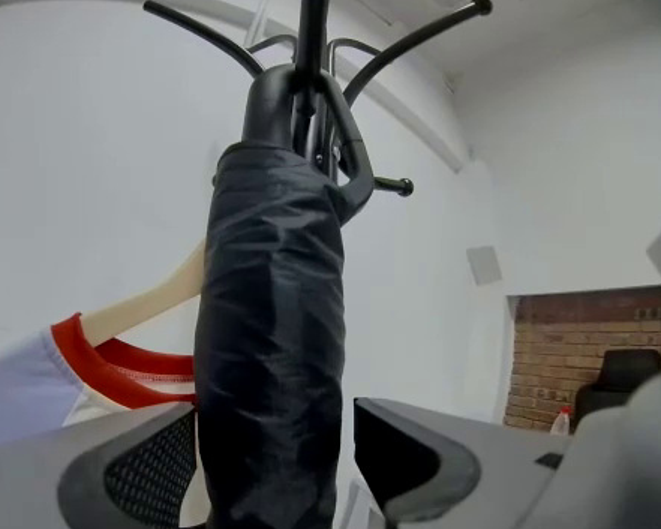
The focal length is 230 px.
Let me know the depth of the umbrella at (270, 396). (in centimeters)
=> 8.4 cm or so.
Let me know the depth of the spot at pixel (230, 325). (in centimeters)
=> 8.5 cm or so.
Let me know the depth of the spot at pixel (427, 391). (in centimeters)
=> 82.3 cm or so.
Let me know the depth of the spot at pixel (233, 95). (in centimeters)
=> 50.6 cm or so.
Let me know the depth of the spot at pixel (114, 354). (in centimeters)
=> 9.5 cm or so.
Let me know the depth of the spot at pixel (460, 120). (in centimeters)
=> 157.0 cm or so.
